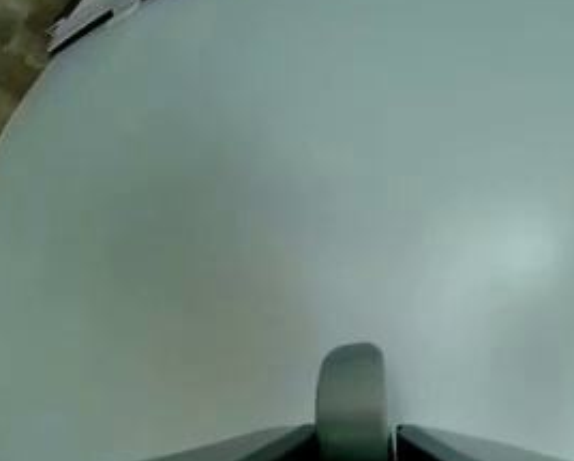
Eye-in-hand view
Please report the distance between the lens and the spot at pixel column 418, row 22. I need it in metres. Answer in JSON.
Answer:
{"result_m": 0.316}
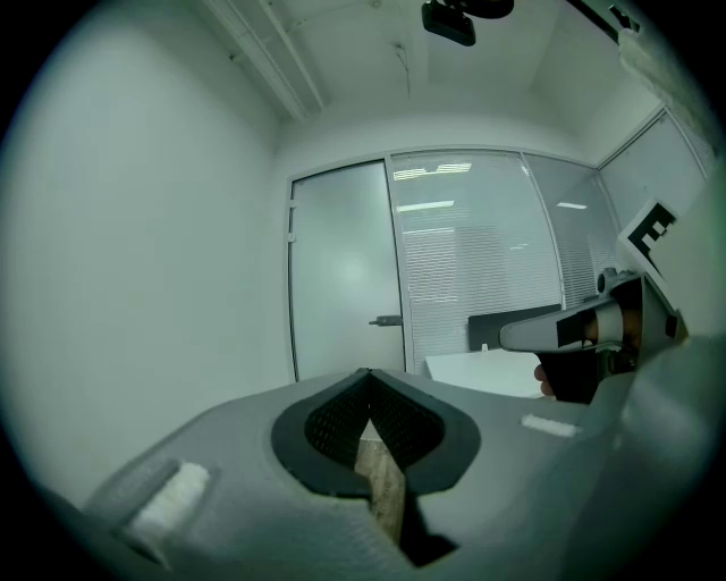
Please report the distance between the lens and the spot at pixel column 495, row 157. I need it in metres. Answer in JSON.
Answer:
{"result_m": 1.001}
